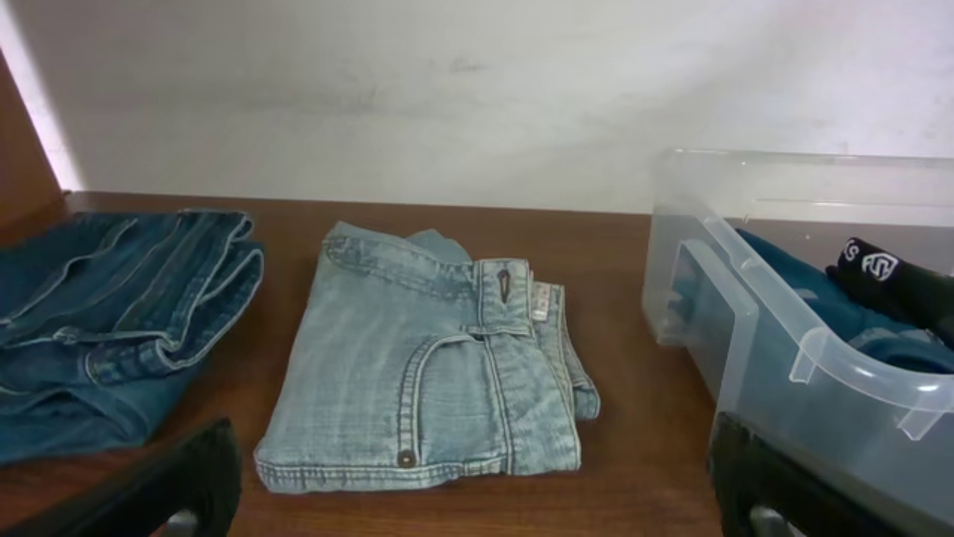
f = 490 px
distance from camera to the light jeans at (433, 358)?
Answer: 30.8 cm
what sideways move puts the gripper in line with the light jeans at (433, 358)?
Answer: left: 2.8 cm
